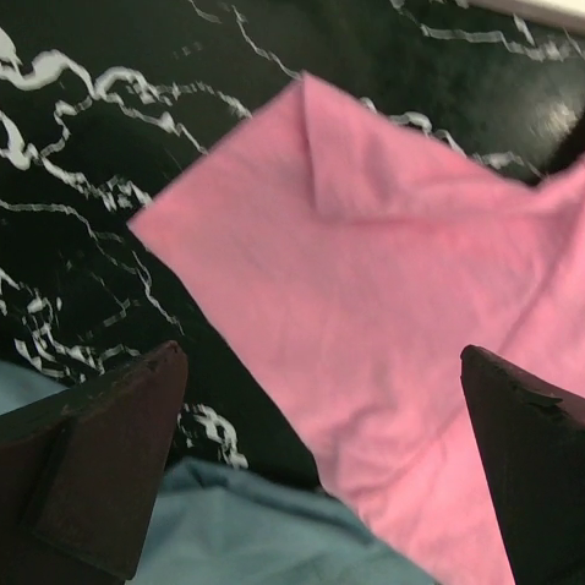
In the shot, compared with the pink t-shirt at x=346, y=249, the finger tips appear lower.
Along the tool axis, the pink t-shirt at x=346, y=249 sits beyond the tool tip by 77mm.
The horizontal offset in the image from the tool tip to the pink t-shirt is 9mm to the right.
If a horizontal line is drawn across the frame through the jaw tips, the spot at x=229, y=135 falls above it.
